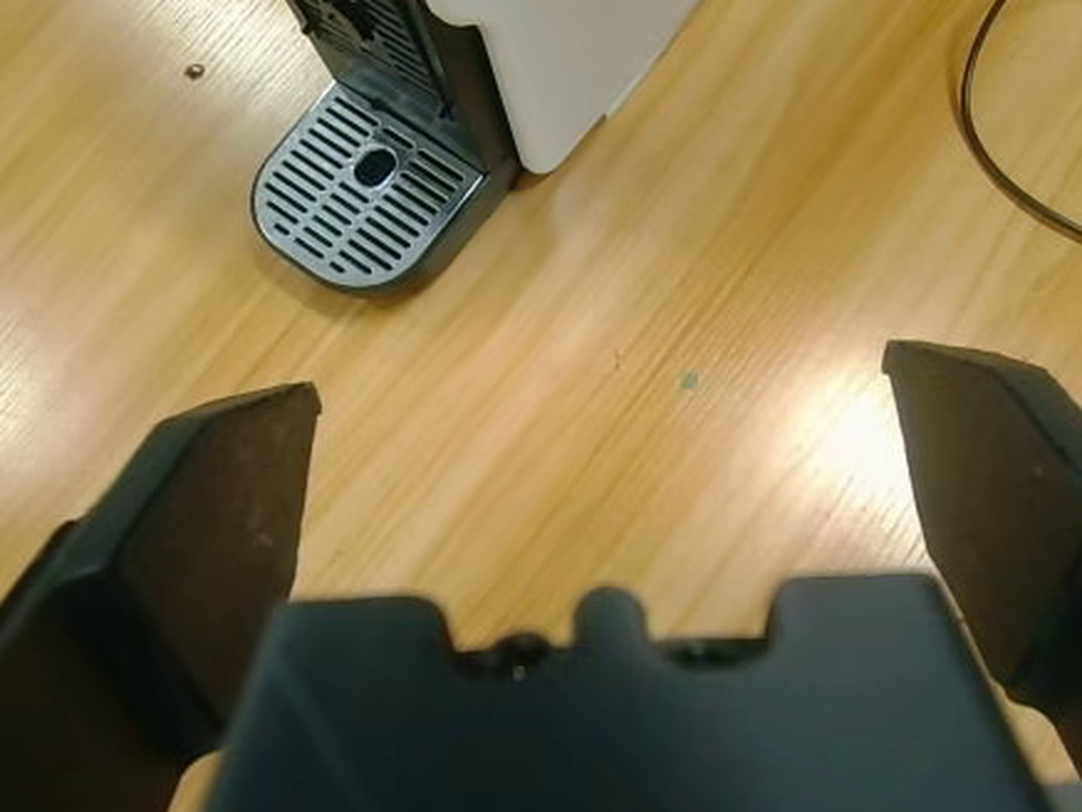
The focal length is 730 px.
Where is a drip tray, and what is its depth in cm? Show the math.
Location: (367, 204)
Edge pixels: (280, 144), (449, 257)
Size in the image = √((449 − 280)² + (257 − 144)²) = 203 px
Real size ≈ 8.5 cm
Distance from the camera = focal length × real size ÷ size in the image = 730 × 8.5 ÷ 203 = 30.6 cm
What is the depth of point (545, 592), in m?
0.289
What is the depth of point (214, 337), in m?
0.322
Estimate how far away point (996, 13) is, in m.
0.331
